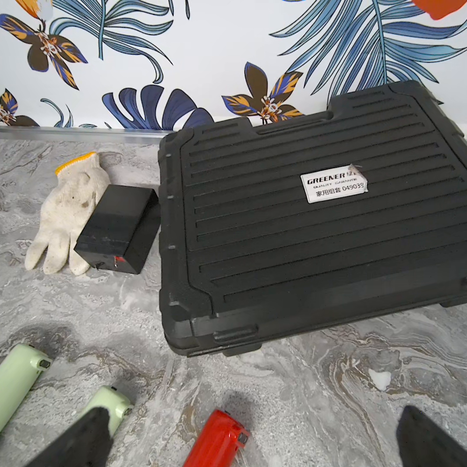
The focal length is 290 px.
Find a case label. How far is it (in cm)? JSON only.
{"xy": [334, 186], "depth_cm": 31.9}
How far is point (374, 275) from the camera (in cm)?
26.6
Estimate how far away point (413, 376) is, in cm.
29.2
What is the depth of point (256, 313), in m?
0.26
